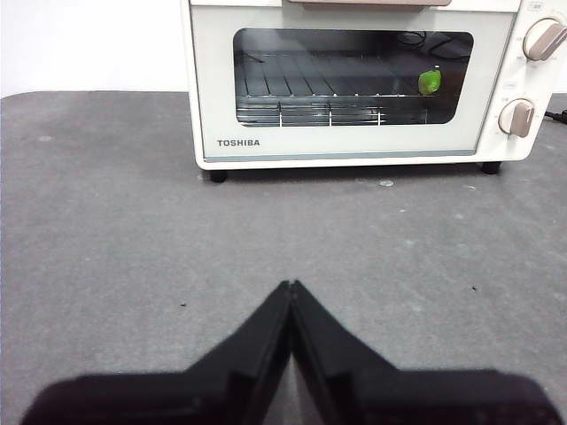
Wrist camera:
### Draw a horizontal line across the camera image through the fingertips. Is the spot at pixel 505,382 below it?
yes

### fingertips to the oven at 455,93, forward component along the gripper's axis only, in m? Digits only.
0.317

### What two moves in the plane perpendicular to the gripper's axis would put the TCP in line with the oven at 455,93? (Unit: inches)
right: 6.5; up: 1.6

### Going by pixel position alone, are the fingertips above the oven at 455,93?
no

